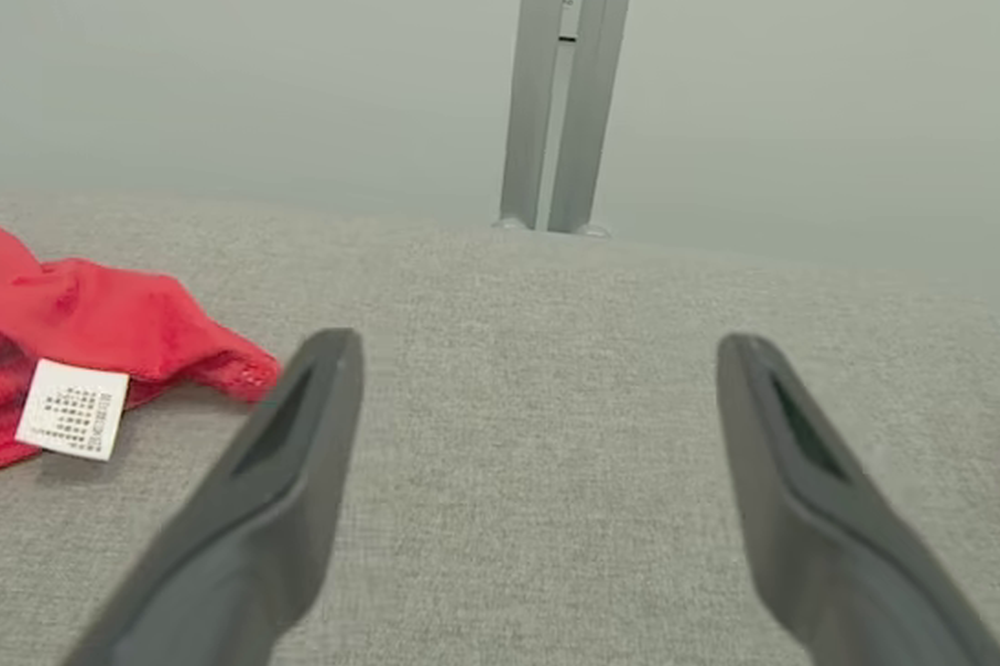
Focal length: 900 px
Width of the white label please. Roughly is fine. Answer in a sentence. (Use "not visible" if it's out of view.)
The real-world width of the white label is close to 0.03 meters.
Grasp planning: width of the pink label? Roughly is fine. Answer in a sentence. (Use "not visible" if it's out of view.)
not visible
